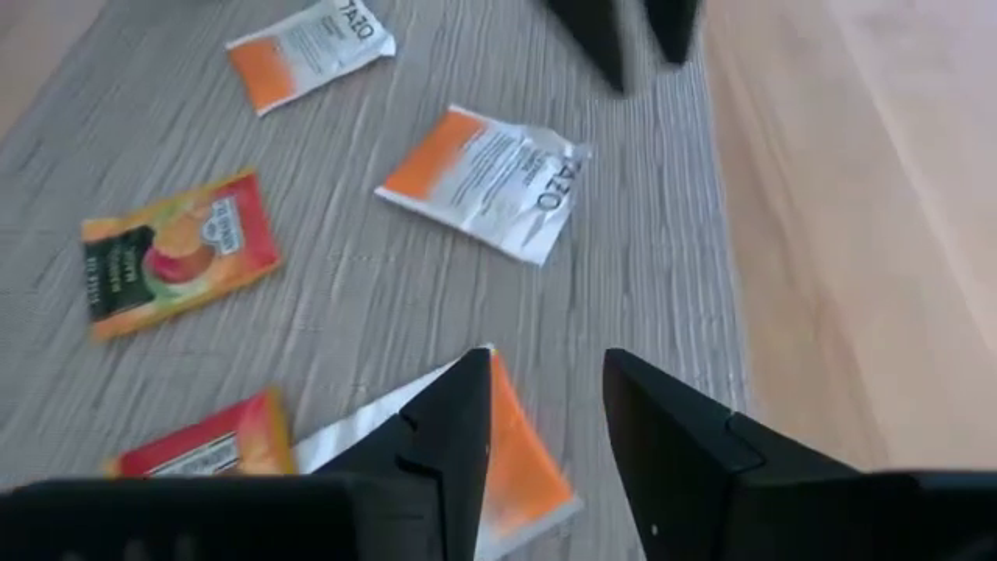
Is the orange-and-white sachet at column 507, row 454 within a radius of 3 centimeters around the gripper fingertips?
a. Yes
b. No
b. No
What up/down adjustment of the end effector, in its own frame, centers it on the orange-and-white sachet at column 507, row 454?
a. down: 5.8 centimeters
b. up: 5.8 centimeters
a. down: 5.8 centimeters
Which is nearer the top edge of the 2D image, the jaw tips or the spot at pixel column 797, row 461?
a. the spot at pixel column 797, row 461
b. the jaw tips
b. the jaw tips
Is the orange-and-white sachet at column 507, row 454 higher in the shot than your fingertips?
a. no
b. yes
a. no
